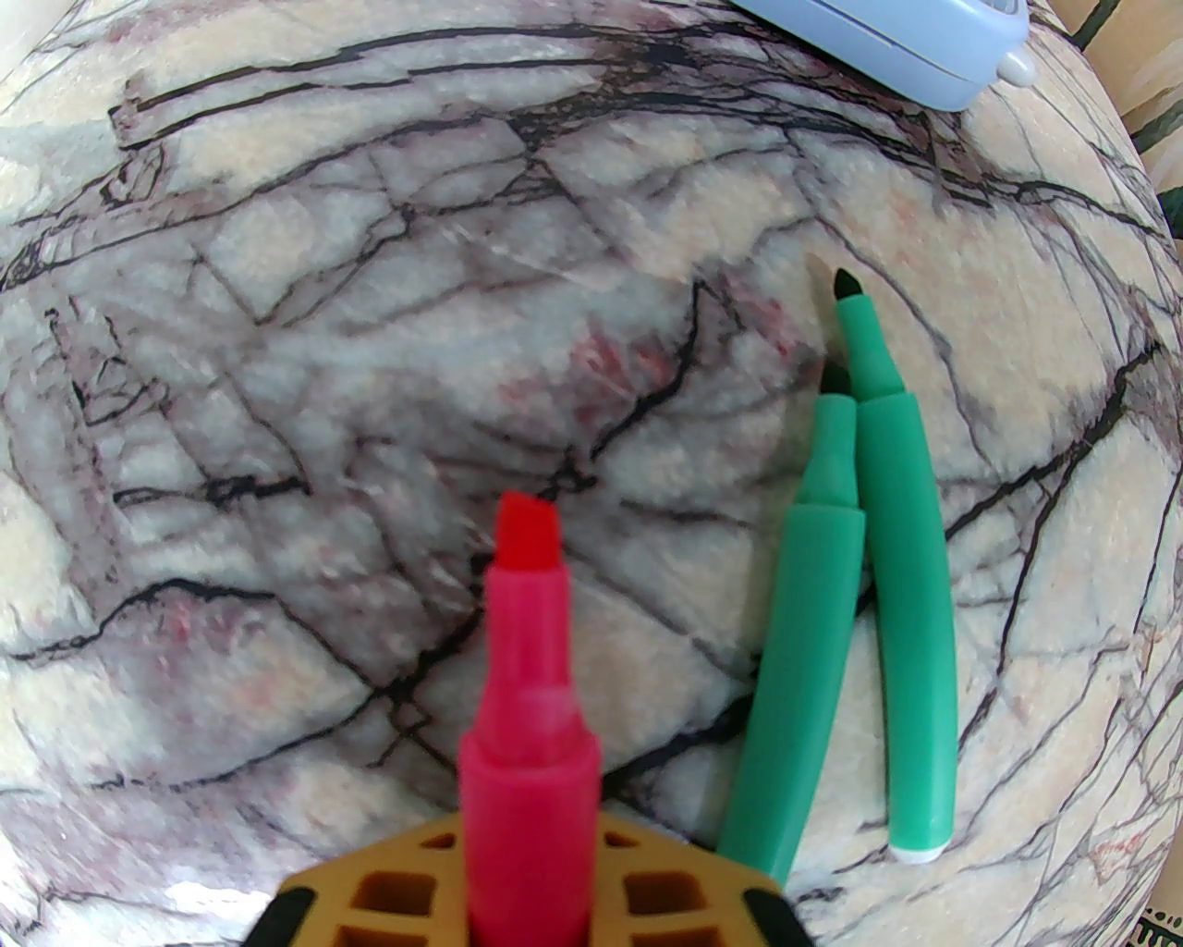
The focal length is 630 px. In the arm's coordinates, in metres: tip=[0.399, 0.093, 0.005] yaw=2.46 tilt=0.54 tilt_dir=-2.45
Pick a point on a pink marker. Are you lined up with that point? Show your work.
Pink marker: at (526, 684)
Spot straight below the gripper: (547, 788)
Gap right in the image ≈ -0.006 m
Gap up in the image ≈ 0.028 m
Image right, in the arm's axes = (cos(yaw), sin(yaw)) = (cos(2.46), sin(2.46)) = (-0.777, 0.630)
Image up, in the arm's axes = (-sin(yaw), cos(yaw)) = (-0.630, -0.777)
Move = gap right × image right + gap up × image up = -0.006 × (-0.777, 0.630) + 0.028 × (-0.630, -0.777) = (-0.013, -0.026) m
Goal = tip + move = (0.399, 0.093) + (-0.013, -0.026) = (0.386, 0.067) m
Distance to move = √((-0.013)² + (-0.026)²) = 0.029 m
Lined up (within 0.02 m)? 0.029 ≥ 0.02, so no
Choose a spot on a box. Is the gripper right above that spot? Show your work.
Box: at (889, 37)
Spot straight below the gripper: (547, 788)
Gap right in the image ≈ 0.076 m
Gap up in the image ≈ 0.147 m
Image right, in the arm's axes = (cos(yaw), sin(yaw)) = (cos(2.46), sin(2.46)) = (-0.777, 0.630)
Image up, in the arm's axes = (-sin(yaw), cos(yaw)) = (-0.630, -0.777)
Move = gap right × image right + gap up × image up = 0.076 × (-0.777, 0.630) + 0.147 × (-0.630, -0.777) = (-0.152, -0.066) m
Goal = tip + move = (0.399, 0.093) + (-0.152, -0.066) = (0.247, 0.027) m
Distance to move = √((-0.152)² + (-0.066)²) = 0.166 m
Lined up (within 0.02 m)? 0.166 ≥ 0.02, so no
